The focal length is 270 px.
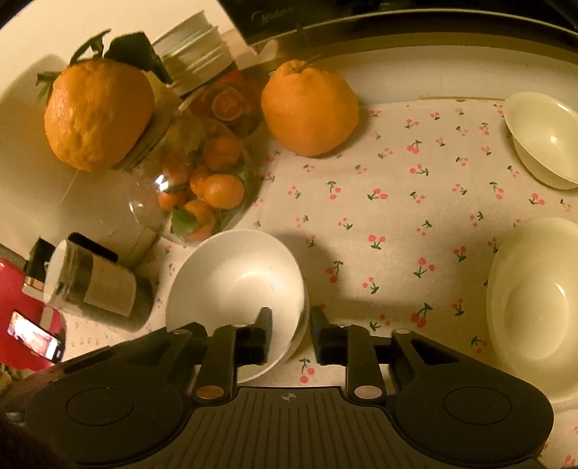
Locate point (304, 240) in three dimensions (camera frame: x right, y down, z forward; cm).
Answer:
(1.3, -0.7, 22.9)

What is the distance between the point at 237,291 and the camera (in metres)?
0.198

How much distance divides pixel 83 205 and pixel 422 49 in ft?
1.296

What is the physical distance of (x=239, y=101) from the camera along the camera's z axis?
264mm

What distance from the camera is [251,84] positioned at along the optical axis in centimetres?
27.2

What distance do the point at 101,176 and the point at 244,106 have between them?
17.6 centimetres

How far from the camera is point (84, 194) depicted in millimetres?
222

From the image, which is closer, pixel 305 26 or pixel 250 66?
pixel 305 26

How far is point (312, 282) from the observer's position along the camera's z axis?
210mm

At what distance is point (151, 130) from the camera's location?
18.5cm

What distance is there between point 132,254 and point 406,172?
31.7 cm

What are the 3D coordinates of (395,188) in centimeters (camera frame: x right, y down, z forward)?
(9.0, -5.2, 21.5)

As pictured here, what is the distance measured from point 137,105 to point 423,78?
0.935 ft

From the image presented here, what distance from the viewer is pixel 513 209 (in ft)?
0.530

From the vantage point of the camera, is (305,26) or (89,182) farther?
(89,182)

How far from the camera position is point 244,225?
0.261 metres

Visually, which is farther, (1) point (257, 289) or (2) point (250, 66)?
(2) point (250, 66)
